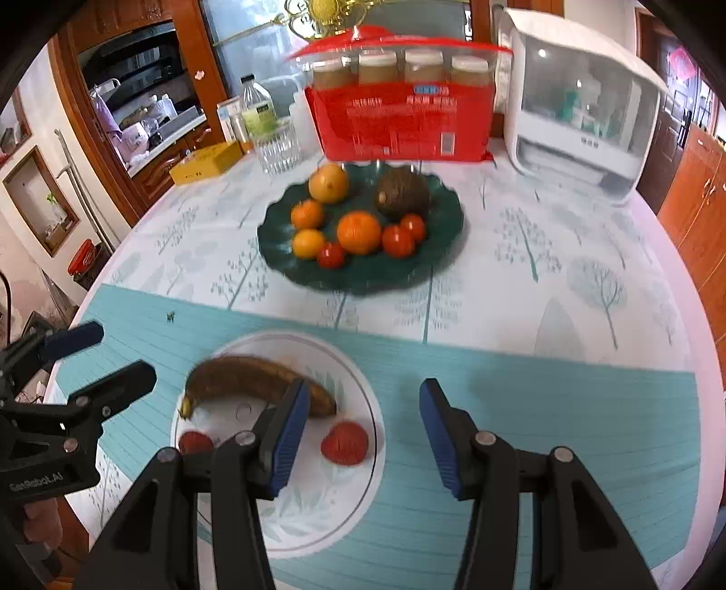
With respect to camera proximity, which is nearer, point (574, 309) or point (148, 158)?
point (574, 309)

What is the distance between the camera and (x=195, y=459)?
0.068 meters

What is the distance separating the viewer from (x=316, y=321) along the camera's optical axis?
0.257 meters

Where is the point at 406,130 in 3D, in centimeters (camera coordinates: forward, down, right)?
(35.9, -28.1, 6.5)

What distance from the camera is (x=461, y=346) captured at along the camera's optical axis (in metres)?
0.225

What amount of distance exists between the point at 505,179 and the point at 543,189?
0.066 metres

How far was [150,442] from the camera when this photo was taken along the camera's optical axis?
7.84 inches

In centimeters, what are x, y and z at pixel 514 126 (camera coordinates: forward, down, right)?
(30.5, -28.1, 22.8)

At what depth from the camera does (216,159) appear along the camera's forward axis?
1.561 ft

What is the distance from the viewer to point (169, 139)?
1.033 meters

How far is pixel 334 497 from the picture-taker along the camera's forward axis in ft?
0.556

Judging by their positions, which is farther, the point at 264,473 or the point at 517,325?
the point at 517,325

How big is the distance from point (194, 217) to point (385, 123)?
0.365 m

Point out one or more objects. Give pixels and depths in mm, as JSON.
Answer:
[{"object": "overripe brown banana", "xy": [254, 381], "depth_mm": 196}, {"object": "white round plate", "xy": [318, 513], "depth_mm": 163}]

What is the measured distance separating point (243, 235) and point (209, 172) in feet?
1.018

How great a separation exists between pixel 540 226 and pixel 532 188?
0.103m

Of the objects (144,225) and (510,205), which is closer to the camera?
(510,205)

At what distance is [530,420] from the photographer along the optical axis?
180 mm
